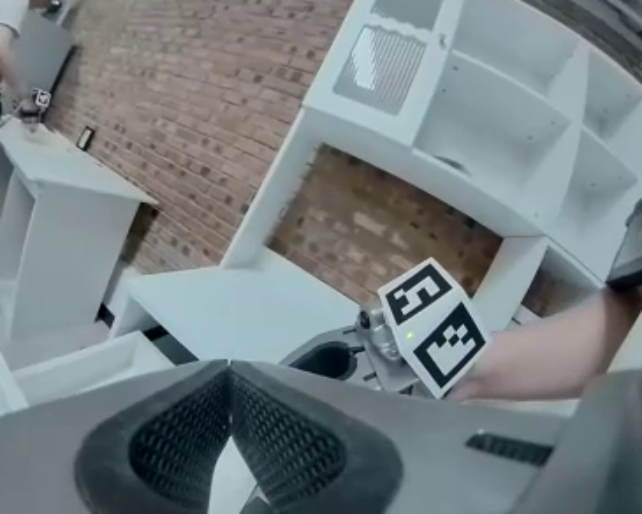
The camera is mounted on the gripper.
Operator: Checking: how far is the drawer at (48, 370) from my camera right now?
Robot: 238 millimeters
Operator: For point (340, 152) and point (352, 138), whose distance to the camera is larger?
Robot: point (340, 152)
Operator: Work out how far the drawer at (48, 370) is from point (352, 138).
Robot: 868 millimeters
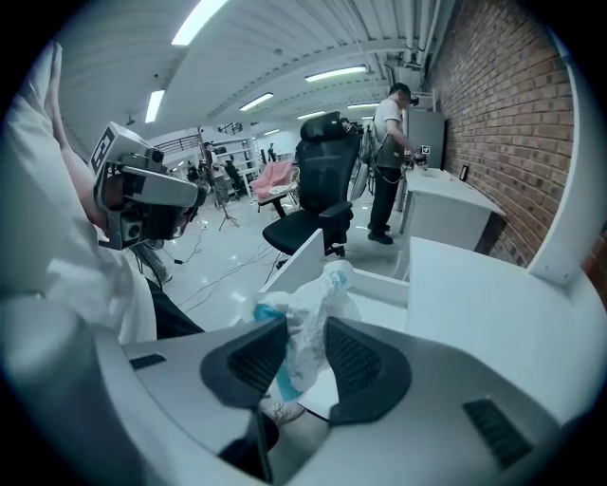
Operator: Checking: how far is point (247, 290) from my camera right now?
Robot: 1217 millimeters
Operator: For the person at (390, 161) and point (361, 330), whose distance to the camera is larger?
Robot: the person at (390, 161)
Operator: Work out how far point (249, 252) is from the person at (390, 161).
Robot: 1757 millimeters
